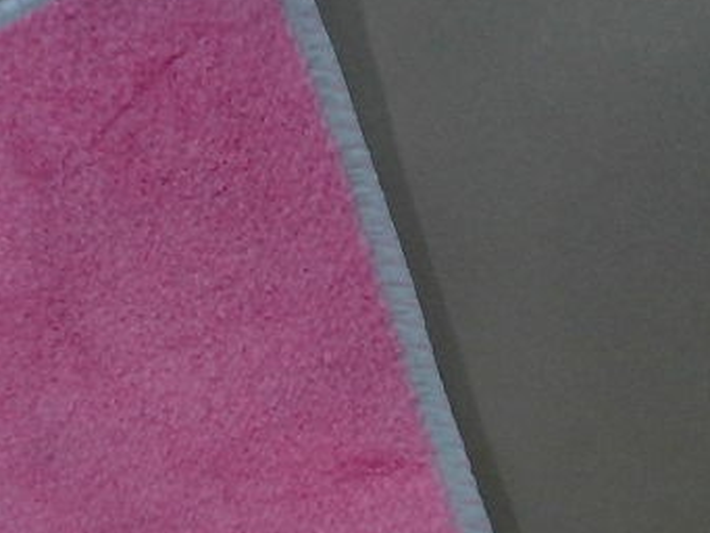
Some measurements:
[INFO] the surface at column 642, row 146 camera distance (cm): 19
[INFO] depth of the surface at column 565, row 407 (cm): 19
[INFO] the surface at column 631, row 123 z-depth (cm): 19
